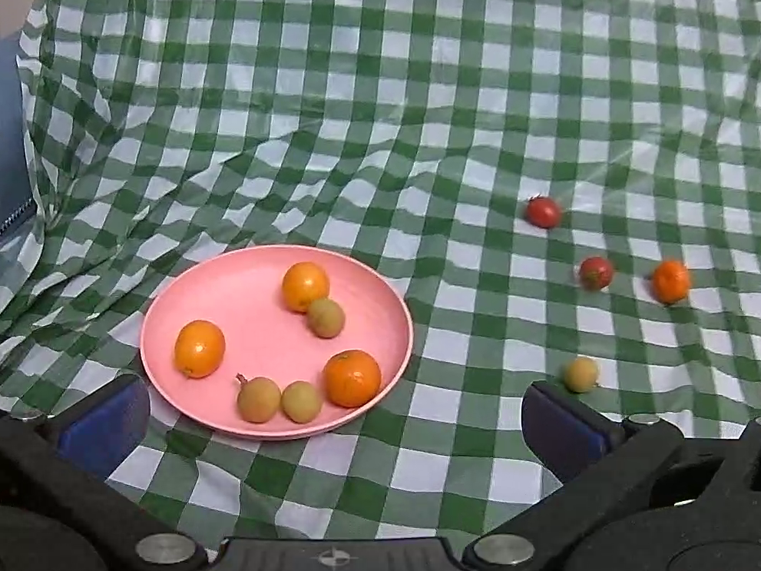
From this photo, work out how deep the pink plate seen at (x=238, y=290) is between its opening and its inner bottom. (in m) 0.019 metres.
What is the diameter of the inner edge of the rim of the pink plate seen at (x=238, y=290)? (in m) 0.188 metres.
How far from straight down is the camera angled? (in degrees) 49°.
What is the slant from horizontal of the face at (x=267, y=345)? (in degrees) 1°.
